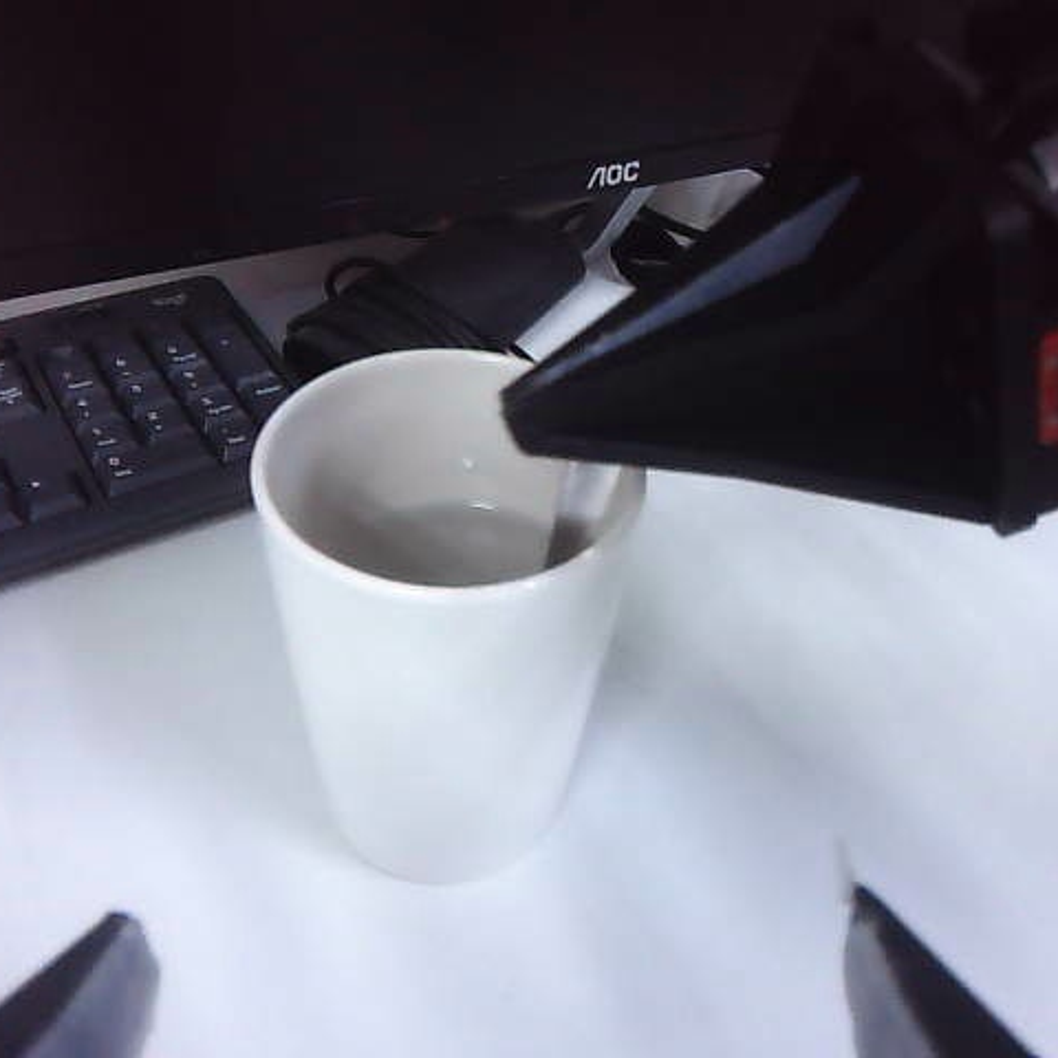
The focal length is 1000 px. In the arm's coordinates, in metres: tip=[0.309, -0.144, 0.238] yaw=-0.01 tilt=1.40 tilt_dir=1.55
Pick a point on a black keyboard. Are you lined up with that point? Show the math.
Black keyboard: at (38, 439)
Going straight down, the gripper lands: below the image
Error right in the image ≈ -0.168 m
Error up in the image ≈ 0.228 m
Image right, in the arm's axes = (cos(yaw), sin(yaw)) = (cos(-0.01), sin(-0.01)) = (1.000, -0.010)
Image up, in the arm's axes = (-sin(yaw), cos(yaw)) = (0.010, 1.000)
Move = error right × image right + error up × image up = -0.168 × (1.000, -0.010) + 0.228 × (0.010, 1.000) = (-0.166, 0.230) m
New position = tip + move = (0.309, -0.144) + (-0.166, 0.230) = (0.143, 0.086) m
Distance to move = √((-0.166)² + 0.230²) = 0.284 m
Lined up (within 0.02 m)? 0.284 ≥ 0.02, so no
